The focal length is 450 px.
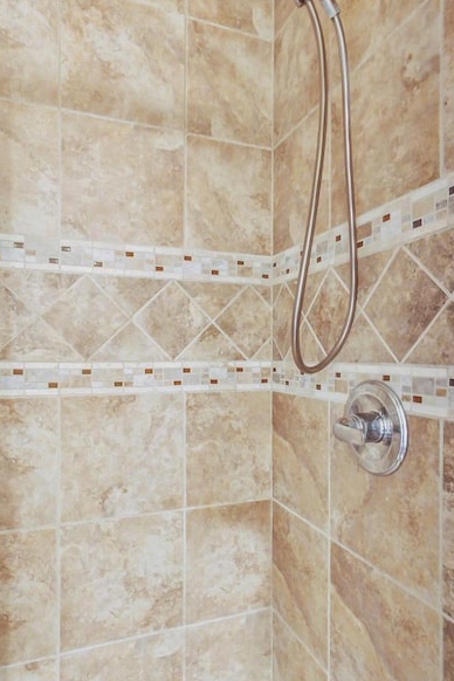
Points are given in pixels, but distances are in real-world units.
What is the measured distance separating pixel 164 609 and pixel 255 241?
94 centimetres

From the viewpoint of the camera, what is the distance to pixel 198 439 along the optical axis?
3.65 feet

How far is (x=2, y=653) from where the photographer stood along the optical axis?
93 centimetres

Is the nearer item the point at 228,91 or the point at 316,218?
the point at 316,218

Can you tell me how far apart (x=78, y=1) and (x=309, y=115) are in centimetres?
57

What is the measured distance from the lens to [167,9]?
3.66 feet

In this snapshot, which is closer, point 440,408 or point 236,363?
point 440,408

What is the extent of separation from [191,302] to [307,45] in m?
0.64

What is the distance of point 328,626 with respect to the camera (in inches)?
35.1

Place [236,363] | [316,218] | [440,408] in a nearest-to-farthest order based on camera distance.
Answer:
[440,408] → [316,218] → [236,363]

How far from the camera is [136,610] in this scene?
3.40 feet

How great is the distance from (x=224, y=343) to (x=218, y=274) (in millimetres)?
173

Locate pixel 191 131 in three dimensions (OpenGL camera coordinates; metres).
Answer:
(-0.09, 0.51, -1.13)

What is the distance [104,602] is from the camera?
101 cm

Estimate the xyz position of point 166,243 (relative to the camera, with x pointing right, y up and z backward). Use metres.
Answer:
(-0.14, 0.23, -1.10)

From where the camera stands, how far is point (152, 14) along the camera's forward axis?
1.11 meters

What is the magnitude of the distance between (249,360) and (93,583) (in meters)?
0.64

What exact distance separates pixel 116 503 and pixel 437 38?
106 centimetres

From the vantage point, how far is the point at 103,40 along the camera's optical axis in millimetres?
1068

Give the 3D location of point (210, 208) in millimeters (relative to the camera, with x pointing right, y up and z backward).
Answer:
(-41, 324, -1140)

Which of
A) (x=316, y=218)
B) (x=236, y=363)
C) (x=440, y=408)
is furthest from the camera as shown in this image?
(x=236, y=363)

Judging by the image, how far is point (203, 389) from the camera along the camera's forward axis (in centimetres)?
112
